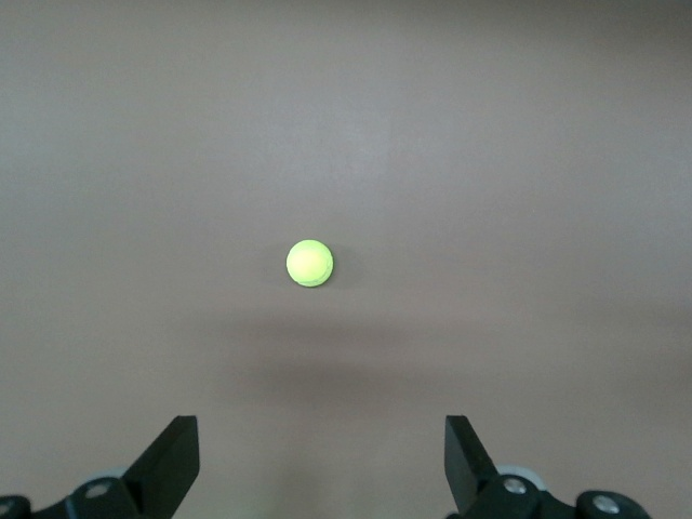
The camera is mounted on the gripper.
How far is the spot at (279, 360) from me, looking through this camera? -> The depth is 64.4 cm.
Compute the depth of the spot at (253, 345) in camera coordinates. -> 64.2 cm, roughly.
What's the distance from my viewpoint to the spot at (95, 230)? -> It's 62.2 cm away.
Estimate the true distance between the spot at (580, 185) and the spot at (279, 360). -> Around 51.9 cm.
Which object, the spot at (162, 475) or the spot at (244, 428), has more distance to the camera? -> The spot at (244, 428), I'd say.
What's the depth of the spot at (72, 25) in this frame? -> Its depth is about 58.8 cm.
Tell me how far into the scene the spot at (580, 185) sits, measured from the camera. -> Maybe 61.1 cm.
